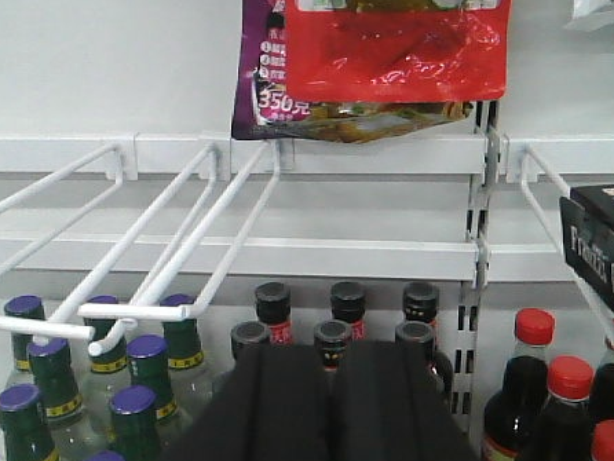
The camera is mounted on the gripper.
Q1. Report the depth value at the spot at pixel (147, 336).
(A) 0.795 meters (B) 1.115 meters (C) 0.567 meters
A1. C

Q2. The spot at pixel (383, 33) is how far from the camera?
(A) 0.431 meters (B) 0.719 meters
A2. A

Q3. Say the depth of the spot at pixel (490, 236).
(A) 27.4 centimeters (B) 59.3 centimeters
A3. B

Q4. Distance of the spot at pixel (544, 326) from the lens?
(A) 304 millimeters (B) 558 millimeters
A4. B

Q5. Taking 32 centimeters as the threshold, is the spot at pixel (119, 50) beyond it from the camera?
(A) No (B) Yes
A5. B

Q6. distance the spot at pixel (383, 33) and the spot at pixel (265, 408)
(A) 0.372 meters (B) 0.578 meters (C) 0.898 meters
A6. A

